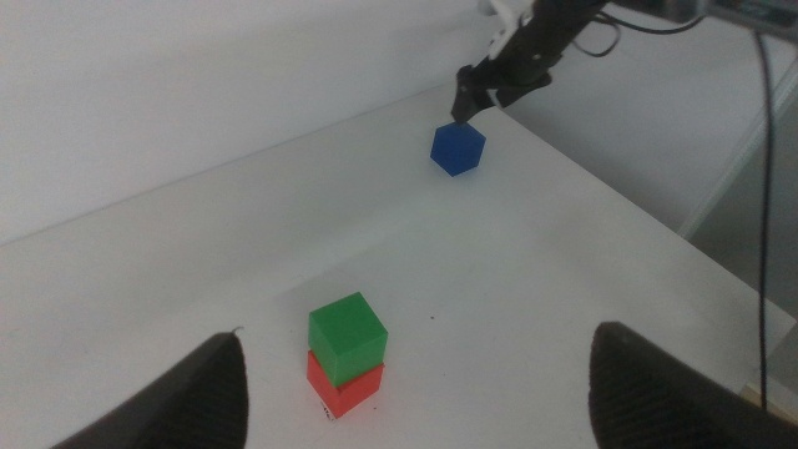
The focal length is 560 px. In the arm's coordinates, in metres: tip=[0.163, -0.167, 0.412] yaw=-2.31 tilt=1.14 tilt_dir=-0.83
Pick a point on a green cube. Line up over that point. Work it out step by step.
Green cube: at (347, 337)
Where the gripper would land: below the picture
Gap right in the picture ≈ 0.003 m
Gap up in the picture ≈ 0.195 m
Picture right, in the arm's axes = (cos(yaw), sin(yaw)) = (cos(-2.31), sin(-2.31)) = (-0.674, -0.739)
Picture up, in the arm's axes = (-sin(yaw), cos(yaw)) = (0.739, -0.674)
Move = gap right × picture right + gap up × picture up = 0.003 × (-0.674, -0.739) + 0.195 × (0.739, -0.674) = (0.142, -0.134) m
New position = tip + move = (0.163, -0.167) + (0.142, -0.134) = (0.305, -0.301) m
Distance to move = √(0.142² + (-0.134)²) = 0.195 m
Lined up already (within 0.02 m)? 0.195 ≥ 0.02, so no
